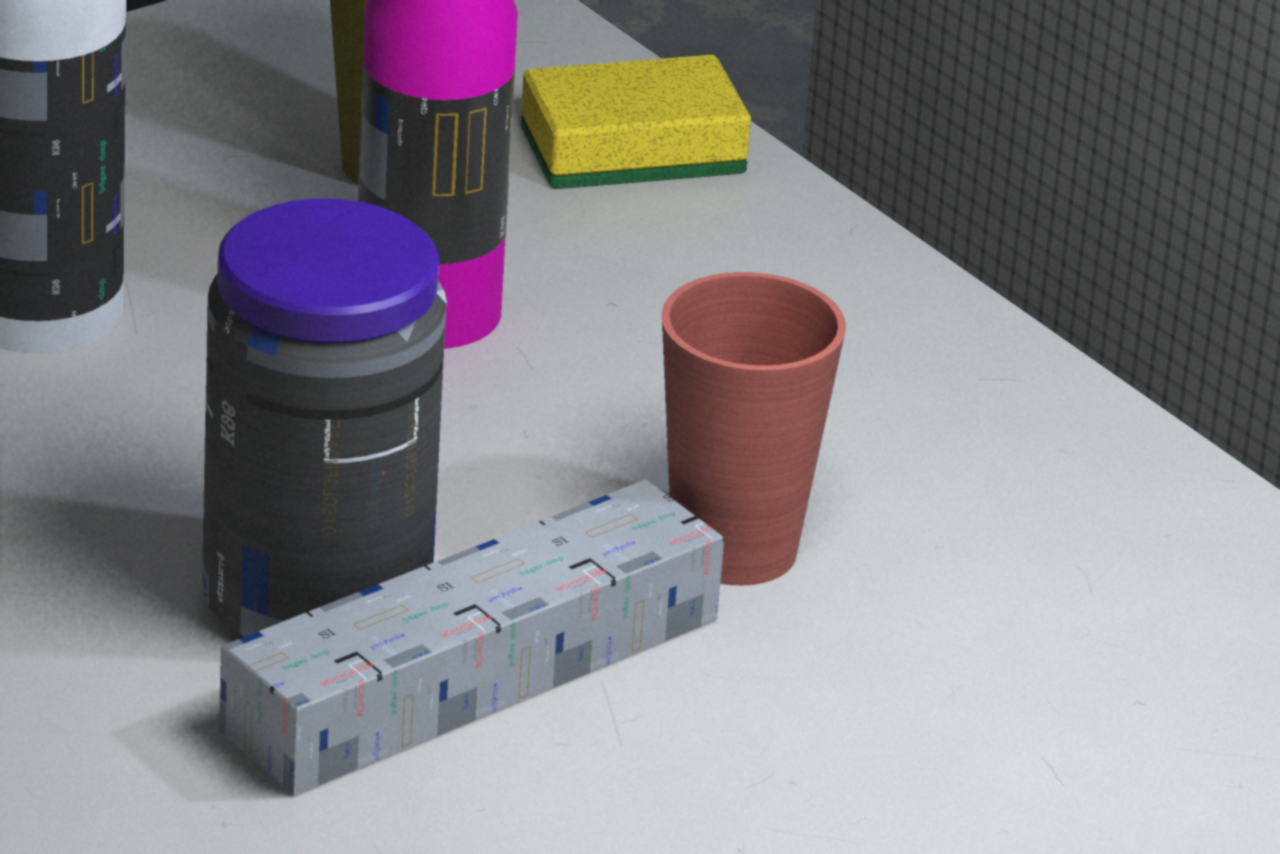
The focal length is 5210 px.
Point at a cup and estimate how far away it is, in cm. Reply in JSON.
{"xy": [748, 410], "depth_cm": 191.1}
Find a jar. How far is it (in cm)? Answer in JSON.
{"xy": [319, 408], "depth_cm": 184.3}
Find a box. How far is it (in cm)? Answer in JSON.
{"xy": [468, 635], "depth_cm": 185.9}
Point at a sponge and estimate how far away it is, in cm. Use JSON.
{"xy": [634, 121], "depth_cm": 219.7}
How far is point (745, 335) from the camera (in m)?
1.965
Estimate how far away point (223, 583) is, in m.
1.904
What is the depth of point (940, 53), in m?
2.527
